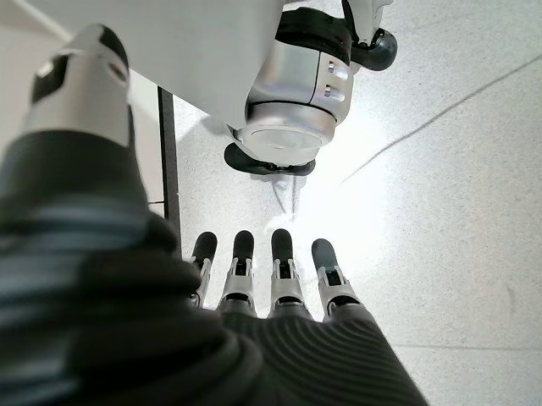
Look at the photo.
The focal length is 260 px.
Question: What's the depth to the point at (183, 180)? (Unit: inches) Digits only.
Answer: 22.7

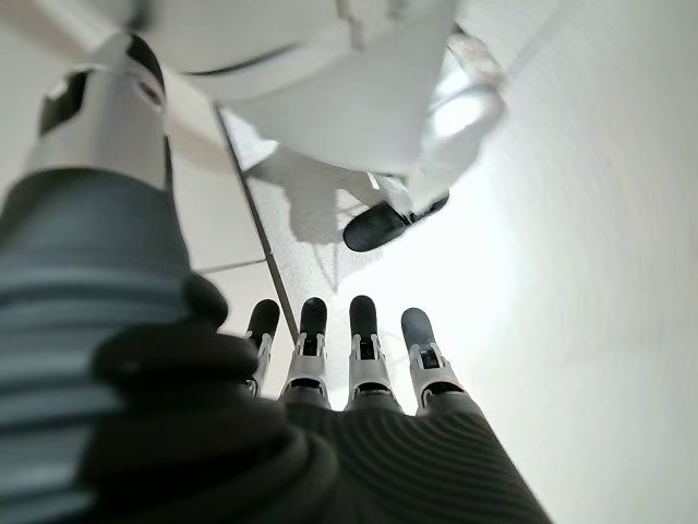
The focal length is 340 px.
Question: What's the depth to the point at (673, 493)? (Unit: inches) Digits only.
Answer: 19.9

